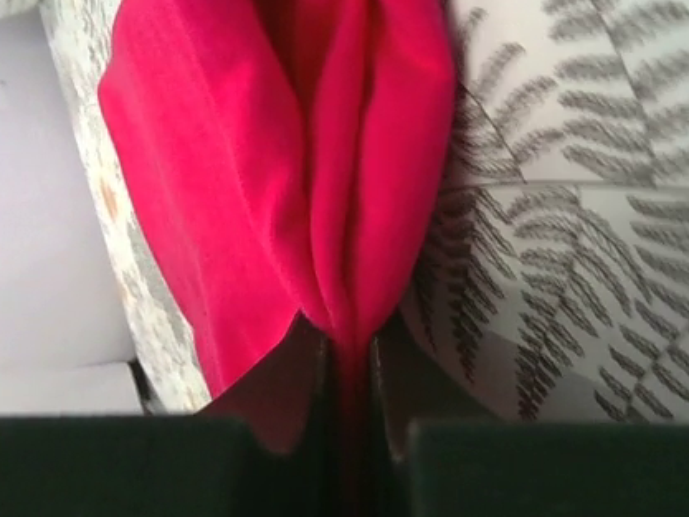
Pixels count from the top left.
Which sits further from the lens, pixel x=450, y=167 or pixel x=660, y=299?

Pixel x=450, y=167

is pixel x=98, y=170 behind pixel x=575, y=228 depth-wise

Yes

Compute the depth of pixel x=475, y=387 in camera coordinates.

14 centimeters

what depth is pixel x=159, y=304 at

50 centimeters

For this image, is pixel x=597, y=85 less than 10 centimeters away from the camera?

Yes

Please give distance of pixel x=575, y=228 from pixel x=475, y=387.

5 centimeters

